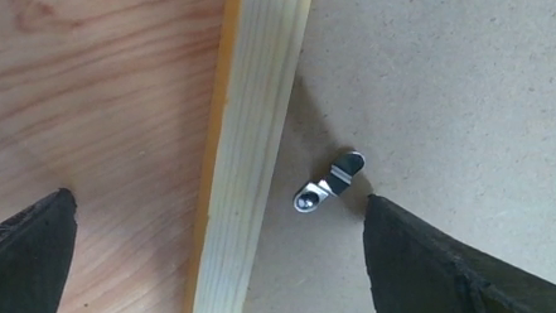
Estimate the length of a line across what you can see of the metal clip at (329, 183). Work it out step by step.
Physical size ≈ 2.5 cm
Endpoints: (297, 211), (362, 155)
Size in the image = √((362 - 297)² + (211 - 155)²) = 86 px
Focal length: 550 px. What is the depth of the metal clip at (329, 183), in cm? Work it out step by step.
Distance = focal length × physical size / size in the image = 550 × 2.5 / 86 = 16.0 cm
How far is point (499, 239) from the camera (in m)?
0.18
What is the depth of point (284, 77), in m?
0.12
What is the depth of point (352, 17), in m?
0.13
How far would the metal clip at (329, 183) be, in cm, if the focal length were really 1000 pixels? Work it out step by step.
Distance = focal length × physical size / size in the image = 1000 × 2.5 / 86 = 29.1 cm
